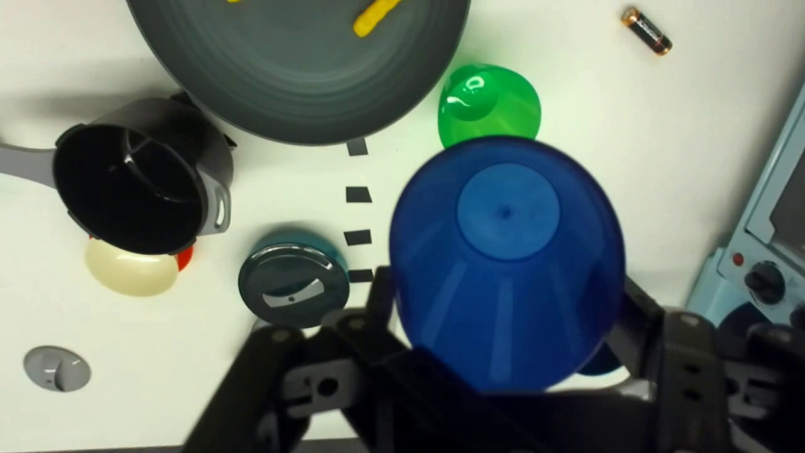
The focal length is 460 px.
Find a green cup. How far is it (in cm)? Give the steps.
Location: (503, 113)
Endpoints: (438, 107), (538, 98)
Apparent span = √((538 − 438)² + (107 − 98)²) = 100 px
Physical span ≈ 8.1 cm
Distance = focal length × physical span / apparent span = 460 × 8.1 / 100 = 37.3 cm
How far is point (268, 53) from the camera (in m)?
0.380
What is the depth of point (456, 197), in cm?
15.3
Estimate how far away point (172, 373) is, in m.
0.573
